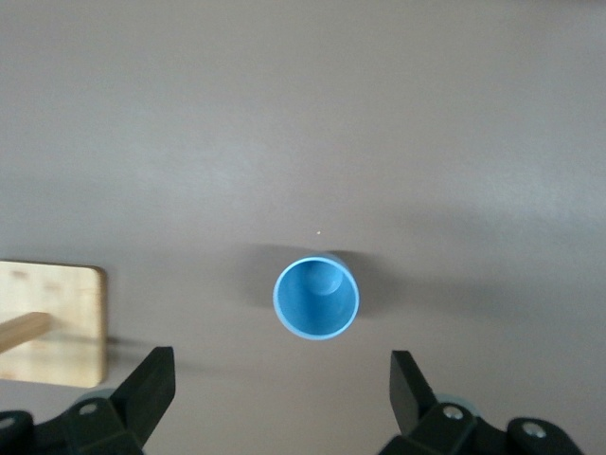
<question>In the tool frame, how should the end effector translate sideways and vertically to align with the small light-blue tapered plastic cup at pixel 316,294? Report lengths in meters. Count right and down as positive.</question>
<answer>(0.02, 0.04)</answer>
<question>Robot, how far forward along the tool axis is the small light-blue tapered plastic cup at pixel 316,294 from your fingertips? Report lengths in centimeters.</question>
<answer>28</answer>
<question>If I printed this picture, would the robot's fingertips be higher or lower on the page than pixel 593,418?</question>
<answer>higher</answer>
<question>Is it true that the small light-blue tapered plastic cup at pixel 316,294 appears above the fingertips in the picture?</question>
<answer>yes</answer>
